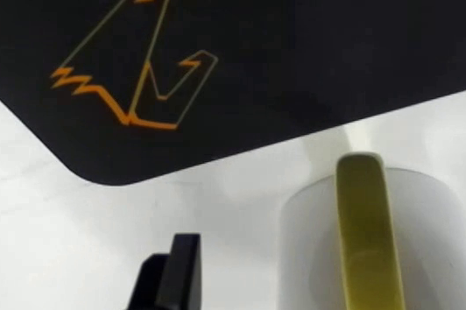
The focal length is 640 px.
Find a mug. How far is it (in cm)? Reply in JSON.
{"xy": [307, 269], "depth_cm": 21.7}
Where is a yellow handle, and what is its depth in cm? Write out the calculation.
Position in the image: (371, 260)
Endpoints: (341, 276), (399, 268)
Size in pixels = √((399 - 341)² + (276 - 268)²) = 59 px
Real size ≈ 1.6 cm
Depth = focal length × real size / size in pixels = 640 × 1.6 / 59 = 17.4 cm
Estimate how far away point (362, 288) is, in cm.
17.1
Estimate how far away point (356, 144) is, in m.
0.228
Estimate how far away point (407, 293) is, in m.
0.198
